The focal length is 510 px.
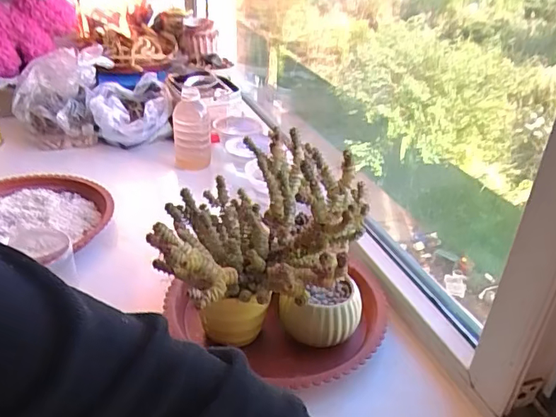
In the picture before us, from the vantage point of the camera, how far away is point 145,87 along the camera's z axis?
104.3cm

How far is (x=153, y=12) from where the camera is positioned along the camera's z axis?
1.29 metres

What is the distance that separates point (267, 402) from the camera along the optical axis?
25.4 cm

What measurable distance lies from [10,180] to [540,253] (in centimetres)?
77.2

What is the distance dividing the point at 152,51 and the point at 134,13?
21.8cm

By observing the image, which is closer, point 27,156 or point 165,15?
point 27,156

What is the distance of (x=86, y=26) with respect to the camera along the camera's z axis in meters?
1.26

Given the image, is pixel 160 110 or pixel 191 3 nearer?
pixel 160 110

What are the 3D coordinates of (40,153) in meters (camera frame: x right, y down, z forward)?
(-0.462, -0.107, 0.986)

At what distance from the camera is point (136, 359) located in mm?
237

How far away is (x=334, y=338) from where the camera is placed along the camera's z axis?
538 millimetres

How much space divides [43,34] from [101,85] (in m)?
0.24

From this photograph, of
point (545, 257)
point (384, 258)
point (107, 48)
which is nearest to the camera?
point (545, 257)

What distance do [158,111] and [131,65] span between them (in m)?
0.20

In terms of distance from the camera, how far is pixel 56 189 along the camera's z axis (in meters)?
0.81

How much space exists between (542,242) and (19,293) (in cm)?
36.4

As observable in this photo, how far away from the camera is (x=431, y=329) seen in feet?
1.84

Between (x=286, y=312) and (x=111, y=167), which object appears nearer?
(x=286, y=312)

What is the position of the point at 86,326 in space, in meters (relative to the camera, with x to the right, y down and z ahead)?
(-0.087, 0.053, 0.230)

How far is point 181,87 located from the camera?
1.01 meters

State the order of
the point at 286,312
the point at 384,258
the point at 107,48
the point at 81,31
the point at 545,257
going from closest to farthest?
the point at 545,257 → the point at 286,312 → the point at 384,258 → the point at 107,48 → the point at 81,31

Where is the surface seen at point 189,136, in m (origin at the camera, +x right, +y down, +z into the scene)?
(-0.152, -0.125, 0.873)

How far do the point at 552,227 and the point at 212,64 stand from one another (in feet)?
2.88
